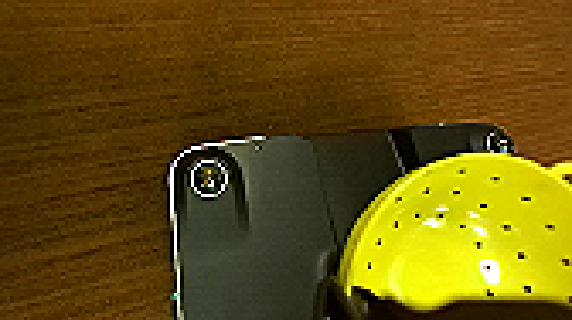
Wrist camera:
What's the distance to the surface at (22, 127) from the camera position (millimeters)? around 660 mm
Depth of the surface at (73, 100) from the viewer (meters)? around 0.696 m
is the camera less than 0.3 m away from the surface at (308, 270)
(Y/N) N
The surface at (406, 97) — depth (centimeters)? around 88.1 cm
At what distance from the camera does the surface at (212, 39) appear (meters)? around 0.797 m
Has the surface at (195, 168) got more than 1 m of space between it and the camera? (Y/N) N
